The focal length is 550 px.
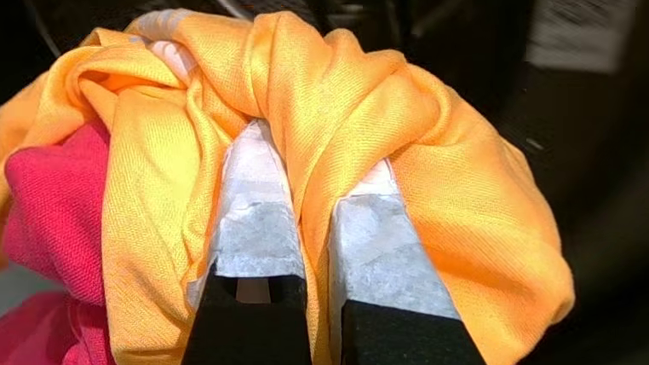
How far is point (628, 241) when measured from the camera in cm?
35.4

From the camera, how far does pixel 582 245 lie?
1.185ft

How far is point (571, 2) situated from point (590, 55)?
0.031 m

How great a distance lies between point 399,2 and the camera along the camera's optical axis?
2.764 ft

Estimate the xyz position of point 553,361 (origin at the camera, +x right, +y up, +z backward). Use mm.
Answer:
(172, -135, -450)

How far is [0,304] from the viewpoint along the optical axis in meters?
0.624

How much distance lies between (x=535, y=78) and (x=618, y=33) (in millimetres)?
47

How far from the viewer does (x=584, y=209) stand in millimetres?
348

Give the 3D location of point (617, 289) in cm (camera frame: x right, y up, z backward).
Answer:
(19.1, -7.0, -39.2)

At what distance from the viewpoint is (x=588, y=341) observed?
16.80 inches

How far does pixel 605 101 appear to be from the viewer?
12.18 inches

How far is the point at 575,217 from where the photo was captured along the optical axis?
13.92 inches

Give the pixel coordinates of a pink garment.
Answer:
(58,209)

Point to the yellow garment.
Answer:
[340,100]
